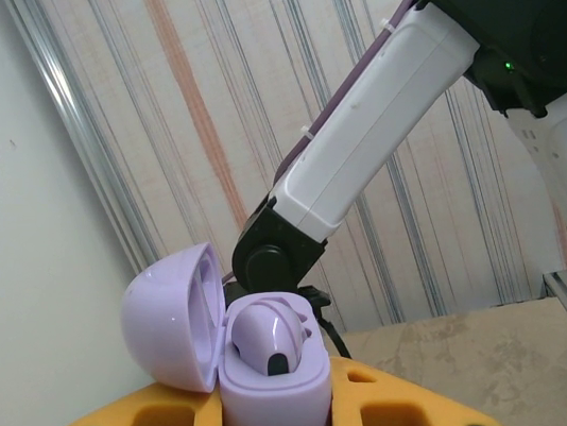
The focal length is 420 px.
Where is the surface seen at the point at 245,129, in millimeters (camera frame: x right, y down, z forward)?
(-69, -151, 759)

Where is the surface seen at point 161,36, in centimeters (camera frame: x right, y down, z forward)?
(-21.8, -31.5, 74.9)

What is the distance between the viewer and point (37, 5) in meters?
0.79

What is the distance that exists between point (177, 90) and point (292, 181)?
1.748 ft

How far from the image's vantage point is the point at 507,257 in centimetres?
70.1

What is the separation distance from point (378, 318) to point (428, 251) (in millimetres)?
165

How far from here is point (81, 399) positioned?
2.436ft

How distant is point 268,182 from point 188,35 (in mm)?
292

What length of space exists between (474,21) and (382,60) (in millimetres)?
62

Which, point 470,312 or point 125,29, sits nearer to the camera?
point 470,312

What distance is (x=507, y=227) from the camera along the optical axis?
68.7 centimetres

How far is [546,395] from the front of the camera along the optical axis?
0.47m

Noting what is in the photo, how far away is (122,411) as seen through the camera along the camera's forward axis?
67 mm

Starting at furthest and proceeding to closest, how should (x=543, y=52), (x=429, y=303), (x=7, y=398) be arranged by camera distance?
(x=429, y=303)
(x=7, y=398)
(x=543, y=52)

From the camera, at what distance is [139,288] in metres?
0.07

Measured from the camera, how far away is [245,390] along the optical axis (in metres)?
0.07

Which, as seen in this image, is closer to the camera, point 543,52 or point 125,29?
point 543,52

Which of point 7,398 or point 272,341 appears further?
point 7,398

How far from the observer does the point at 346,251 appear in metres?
0.77

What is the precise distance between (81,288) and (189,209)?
26.4cm

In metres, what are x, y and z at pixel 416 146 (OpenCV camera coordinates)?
(0.217, -0.109, 0.688)

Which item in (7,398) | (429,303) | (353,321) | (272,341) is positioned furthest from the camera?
(353,321)

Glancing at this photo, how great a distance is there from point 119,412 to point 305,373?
1.25 inches
